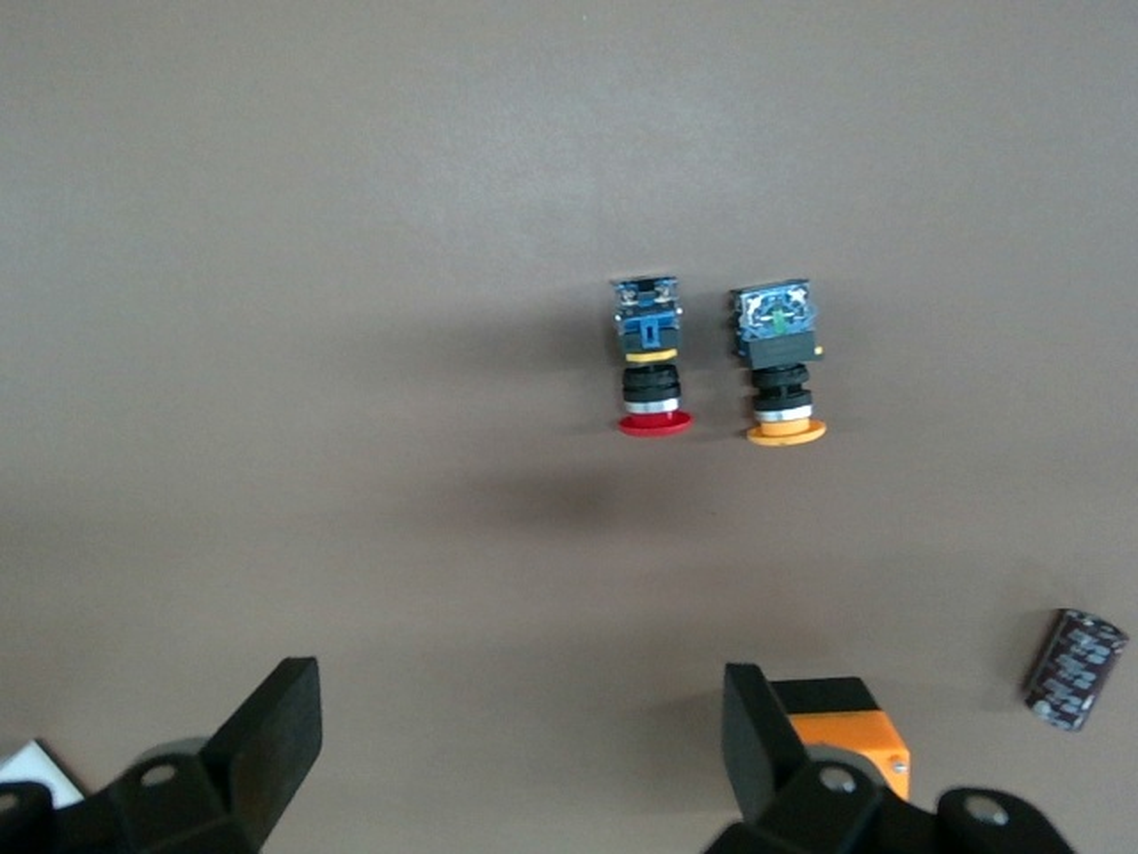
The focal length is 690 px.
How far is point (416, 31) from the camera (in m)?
0.33
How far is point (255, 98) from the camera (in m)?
0.34
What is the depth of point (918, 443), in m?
0.37
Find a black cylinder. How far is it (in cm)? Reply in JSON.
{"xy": [1076, 669], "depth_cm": 37.8}
